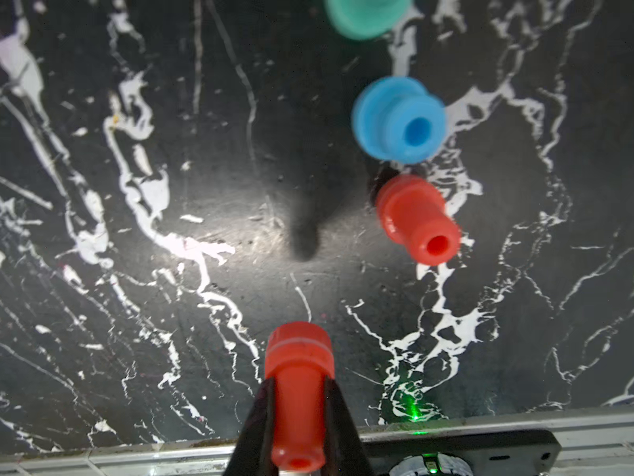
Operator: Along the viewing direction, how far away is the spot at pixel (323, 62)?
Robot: Roughly 0.10 m.
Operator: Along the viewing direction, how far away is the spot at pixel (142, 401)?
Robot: Roughly 0.19 m.
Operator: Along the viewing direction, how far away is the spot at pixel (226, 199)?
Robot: Roughly 0.12 m.
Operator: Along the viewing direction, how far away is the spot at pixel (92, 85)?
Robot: Roughly 0.10 m.
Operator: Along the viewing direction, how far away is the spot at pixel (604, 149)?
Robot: Roughly 0.12 m.
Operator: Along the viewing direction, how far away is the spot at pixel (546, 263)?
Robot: Roughly 0.14 m.
